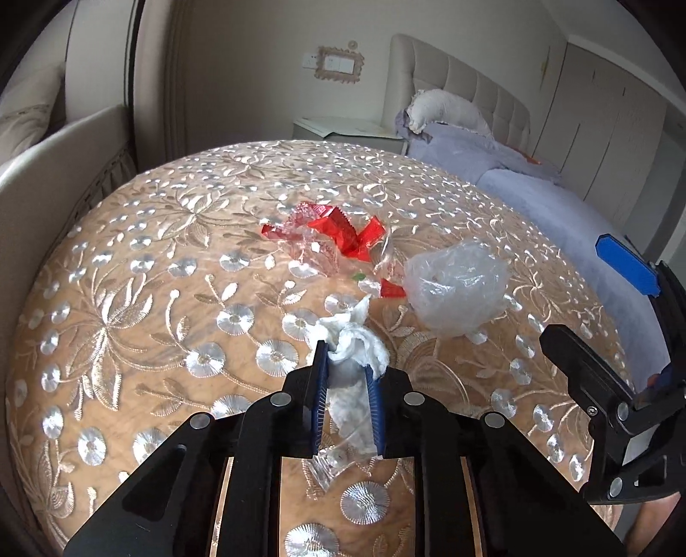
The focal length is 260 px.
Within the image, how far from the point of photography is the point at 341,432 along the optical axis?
0.122m

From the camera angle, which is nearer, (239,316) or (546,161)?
(239,316)

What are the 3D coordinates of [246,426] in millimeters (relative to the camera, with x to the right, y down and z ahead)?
(-27, 39, 63)

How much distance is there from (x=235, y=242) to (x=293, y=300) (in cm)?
8.3

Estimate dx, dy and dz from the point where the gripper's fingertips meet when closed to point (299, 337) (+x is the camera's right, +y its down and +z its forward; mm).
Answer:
(-28, -3, 31)

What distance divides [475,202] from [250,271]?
0.394 m

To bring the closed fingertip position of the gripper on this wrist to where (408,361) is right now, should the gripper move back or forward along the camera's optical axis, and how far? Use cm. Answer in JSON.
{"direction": "forward", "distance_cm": 3.2}

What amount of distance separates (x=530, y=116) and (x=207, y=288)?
129.69 inches

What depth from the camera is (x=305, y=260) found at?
0.678 ft

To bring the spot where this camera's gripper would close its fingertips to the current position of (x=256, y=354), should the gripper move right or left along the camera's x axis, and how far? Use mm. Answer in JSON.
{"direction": "left", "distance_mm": 51}

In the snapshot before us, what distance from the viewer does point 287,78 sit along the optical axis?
966mm

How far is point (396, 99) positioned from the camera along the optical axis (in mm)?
1146

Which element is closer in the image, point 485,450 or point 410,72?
point 485,450

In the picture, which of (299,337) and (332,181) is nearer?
(299,337)

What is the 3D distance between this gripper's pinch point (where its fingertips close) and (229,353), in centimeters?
7.0

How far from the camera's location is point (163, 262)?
18.2cm

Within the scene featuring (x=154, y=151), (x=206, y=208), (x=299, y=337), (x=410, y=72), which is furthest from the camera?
(x=410, y=72)

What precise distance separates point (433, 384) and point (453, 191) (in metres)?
0.378

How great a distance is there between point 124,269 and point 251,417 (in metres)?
0.197

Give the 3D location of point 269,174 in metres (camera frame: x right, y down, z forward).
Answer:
(-0.102, -0.154, 0.327)

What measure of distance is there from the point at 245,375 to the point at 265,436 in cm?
8.4

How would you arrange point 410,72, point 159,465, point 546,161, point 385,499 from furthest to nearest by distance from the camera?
1. point 546,161
2. point 410,72
3. point 385,499
4. point 159,465

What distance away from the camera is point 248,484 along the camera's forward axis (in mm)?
44

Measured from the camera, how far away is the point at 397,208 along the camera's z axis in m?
0.312

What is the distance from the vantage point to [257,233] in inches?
9.02

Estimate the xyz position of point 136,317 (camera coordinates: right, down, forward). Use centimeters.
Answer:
(-14.5, 2.1, 14.2)

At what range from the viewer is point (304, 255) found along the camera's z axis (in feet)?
0.666
